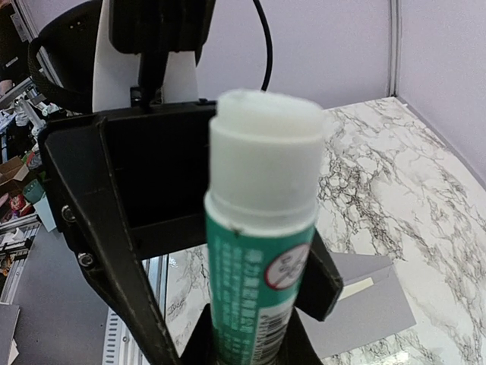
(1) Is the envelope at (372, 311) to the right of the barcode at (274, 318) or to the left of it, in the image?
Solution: right
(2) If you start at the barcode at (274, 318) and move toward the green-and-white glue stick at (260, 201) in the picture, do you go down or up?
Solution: up
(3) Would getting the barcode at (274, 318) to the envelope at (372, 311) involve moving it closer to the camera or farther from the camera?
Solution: farther
